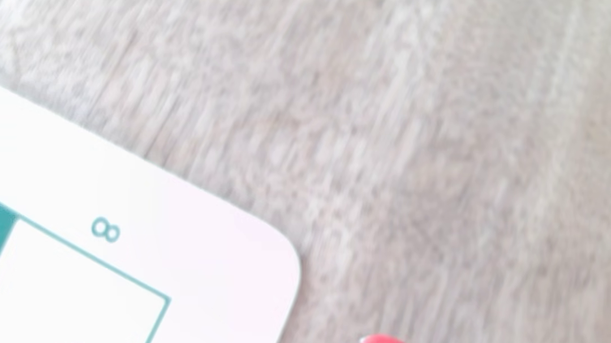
1. depth of the spot at pixel (392, 150)
I need it in inches. Roughly is fine.
6
2. How far away does the spot at pixel (50, 20) sit from the point where this was shot? I need it in inches. Roughly is fine.
6
3. What's the distance from my viewpoint to the spot at pixel (567, 112)? I need it in inches. Roughly is fine.
6
4. Tell me the distance from the camera to the spot at pixel (271, 163). I need it in inches. Roughly is fine.
6
5. Tell me the distance from the camera to the spot at pixel (23, 194). I need it in inches. Roughly is fine.
6
6. Report the depth value at the spot at pixel (77, 30). I need it in inches. Roughly is fine.
6
